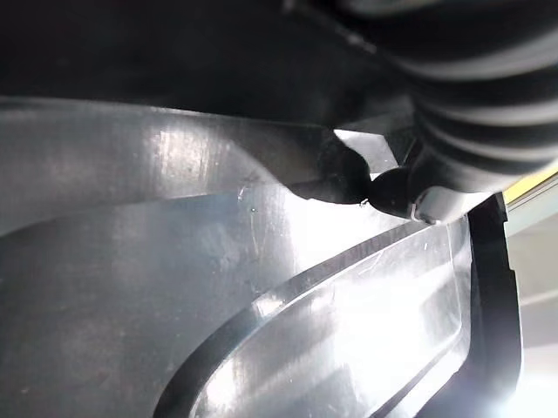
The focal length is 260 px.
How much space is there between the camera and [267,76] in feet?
0.22

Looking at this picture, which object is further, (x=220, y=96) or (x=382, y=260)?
(x=382, y=260)

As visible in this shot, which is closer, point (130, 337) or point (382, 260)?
point (130, 337)

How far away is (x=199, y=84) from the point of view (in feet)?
0.21

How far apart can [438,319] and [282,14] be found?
0.524 ft

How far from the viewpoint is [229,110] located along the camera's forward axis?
0.256ft

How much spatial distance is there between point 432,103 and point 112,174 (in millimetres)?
76

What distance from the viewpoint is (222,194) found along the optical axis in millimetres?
81

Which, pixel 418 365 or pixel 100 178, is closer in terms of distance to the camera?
pixel 100 178

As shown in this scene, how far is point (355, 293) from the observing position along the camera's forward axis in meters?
0.11

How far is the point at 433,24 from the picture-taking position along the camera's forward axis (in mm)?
44

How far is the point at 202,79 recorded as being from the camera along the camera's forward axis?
64 millimetres

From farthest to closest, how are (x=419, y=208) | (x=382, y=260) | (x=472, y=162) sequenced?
(x=382, y=260) → (x=419, y=208) → (x=472, y=162)

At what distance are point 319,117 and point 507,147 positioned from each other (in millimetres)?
53

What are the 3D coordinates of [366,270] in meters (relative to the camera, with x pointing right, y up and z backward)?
(0.034, -0.023, -0.113)

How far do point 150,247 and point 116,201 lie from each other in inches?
0.57

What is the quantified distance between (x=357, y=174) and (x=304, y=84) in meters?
0.05

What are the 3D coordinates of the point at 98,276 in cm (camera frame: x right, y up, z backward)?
(-4.7, -1.5, -6.5)

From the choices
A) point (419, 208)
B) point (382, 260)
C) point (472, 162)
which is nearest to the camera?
point (472, 162)

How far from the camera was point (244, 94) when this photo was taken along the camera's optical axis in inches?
2.84

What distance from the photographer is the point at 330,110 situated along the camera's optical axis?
87 millimetres

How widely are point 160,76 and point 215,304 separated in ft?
0.21

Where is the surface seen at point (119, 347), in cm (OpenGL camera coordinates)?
(-4.3, -3.3, -6.7)
